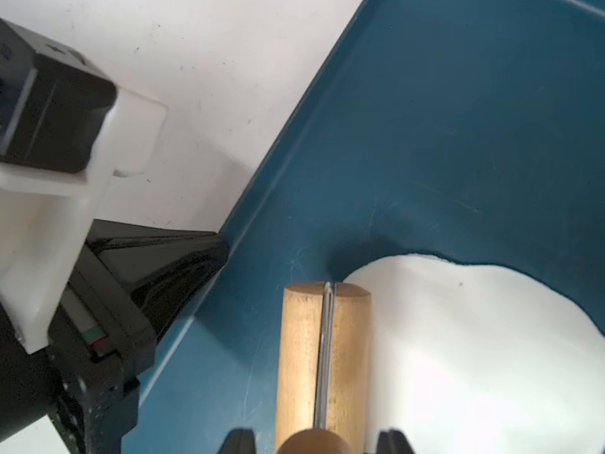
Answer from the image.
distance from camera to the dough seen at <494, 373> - 0.189 metres.
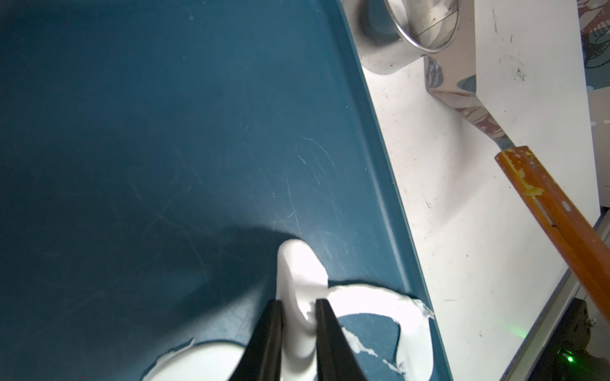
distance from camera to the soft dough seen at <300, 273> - 0.119 metres.
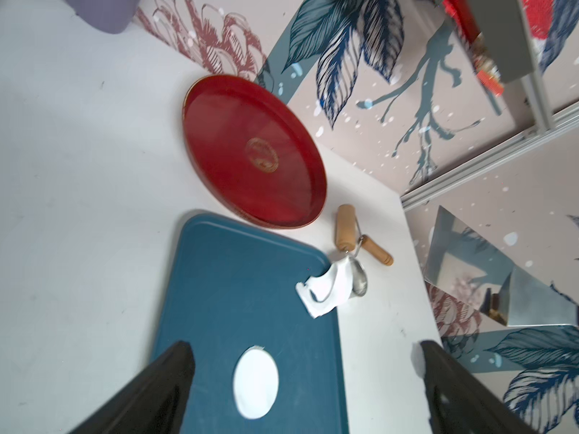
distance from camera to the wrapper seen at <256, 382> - 0.295 metres.
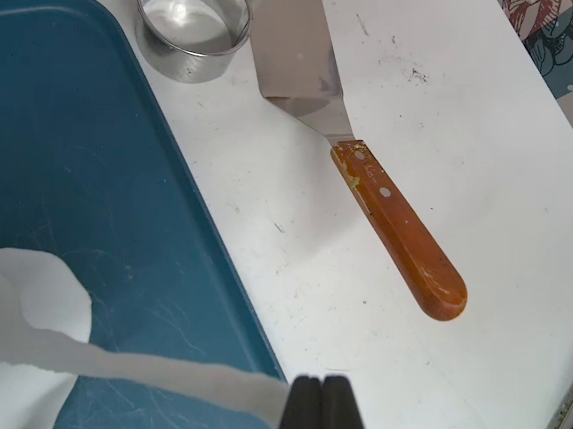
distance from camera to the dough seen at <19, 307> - 0.213 metres.
